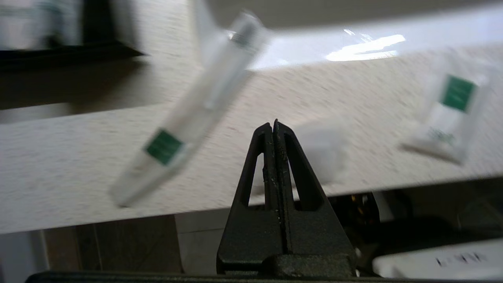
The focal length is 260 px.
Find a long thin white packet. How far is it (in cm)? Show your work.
Pixel: (170, 147)
Edges: (177, 104), (210, 128)
Apparent size = sqrt((210 - 177)^2 + (128 - 104)^2) = 41 px
True size ≈ 3.8 cm
Depth = focal length * true size / apparent size = 260 * 3.8 / 41 = 24.1 cm
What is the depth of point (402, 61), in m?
0.238
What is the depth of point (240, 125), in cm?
24.5
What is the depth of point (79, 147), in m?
0.246
